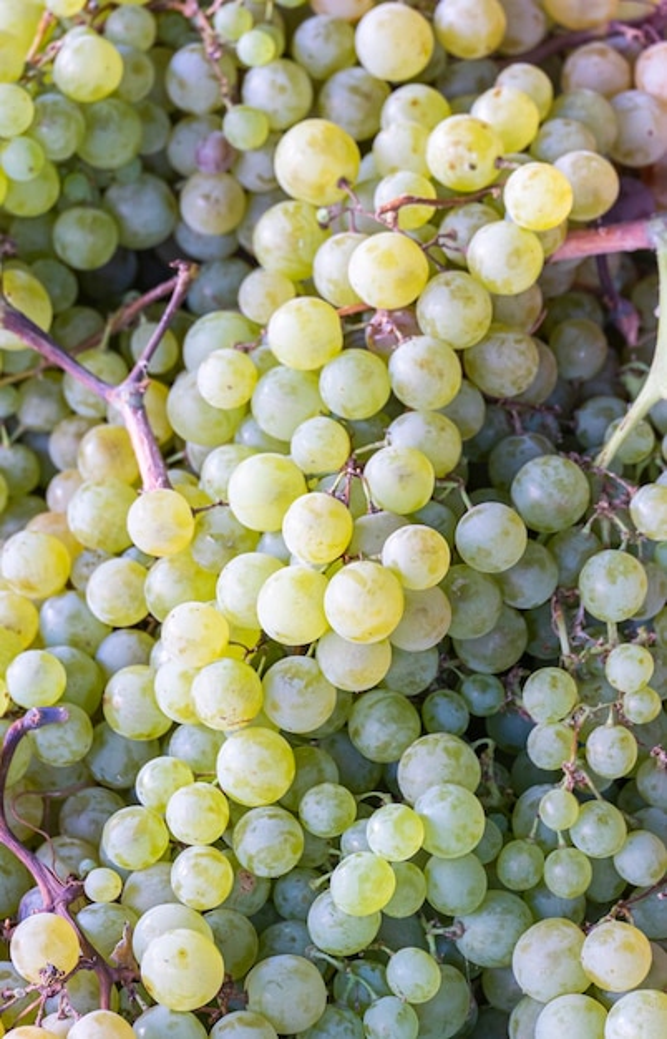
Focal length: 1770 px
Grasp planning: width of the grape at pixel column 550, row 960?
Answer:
16 millimetres
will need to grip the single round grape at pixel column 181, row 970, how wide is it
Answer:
14 millimetres
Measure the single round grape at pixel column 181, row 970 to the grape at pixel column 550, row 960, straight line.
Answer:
68 millimetres
